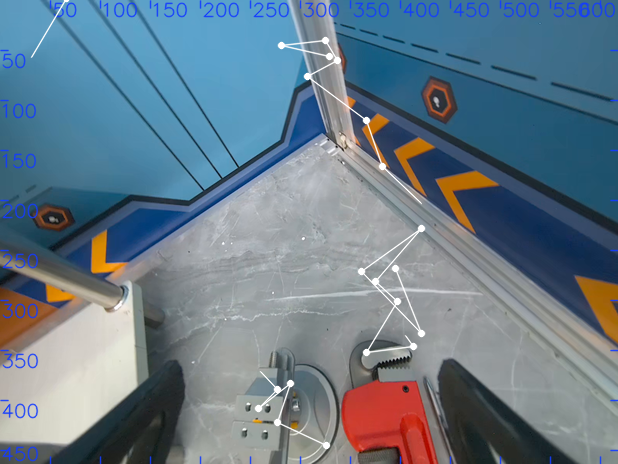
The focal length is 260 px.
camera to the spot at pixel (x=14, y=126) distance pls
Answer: 12.0 inches
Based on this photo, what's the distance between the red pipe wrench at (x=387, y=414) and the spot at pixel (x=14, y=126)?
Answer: 19.2 inches
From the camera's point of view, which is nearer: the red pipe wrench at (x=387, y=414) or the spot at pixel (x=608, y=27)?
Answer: the spot at pixel (x=608, y=27)
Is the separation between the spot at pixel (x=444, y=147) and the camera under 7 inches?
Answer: nope
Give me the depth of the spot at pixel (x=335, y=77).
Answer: 15.9 inches
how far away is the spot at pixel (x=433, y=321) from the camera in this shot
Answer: 10.0 inches
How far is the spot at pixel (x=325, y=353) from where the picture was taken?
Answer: 10.6 inches
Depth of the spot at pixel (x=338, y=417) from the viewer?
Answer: 9.2 inches
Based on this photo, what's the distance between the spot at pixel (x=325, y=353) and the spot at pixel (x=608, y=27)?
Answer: 11.6 inches
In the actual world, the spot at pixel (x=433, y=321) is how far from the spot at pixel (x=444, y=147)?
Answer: 7.1 inches
